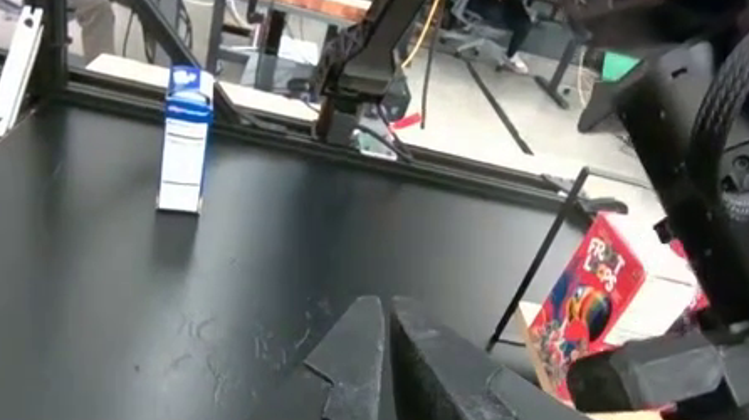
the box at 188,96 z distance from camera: 483 mm
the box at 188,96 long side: 136 mm
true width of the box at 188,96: 36 mm
